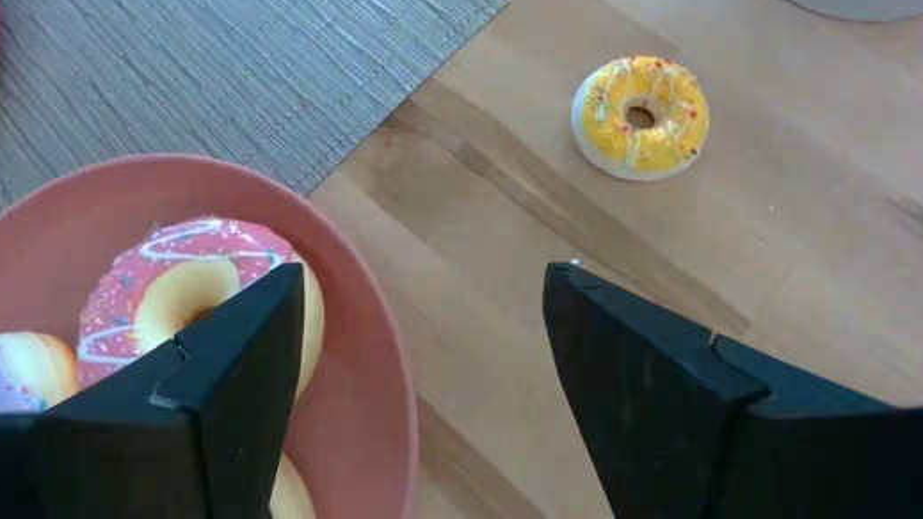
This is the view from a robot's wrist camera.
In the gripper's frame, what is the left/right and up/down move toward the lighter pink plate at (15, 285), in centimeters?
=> left by 15.8, down by 5.8
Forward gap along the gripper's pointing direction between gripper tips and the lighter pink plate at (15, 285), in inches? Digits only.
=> 4.2
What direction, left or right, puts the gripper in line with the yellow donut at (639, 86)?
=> right
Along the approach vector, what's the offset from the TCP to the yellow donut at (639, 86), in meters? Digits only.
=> 0.124
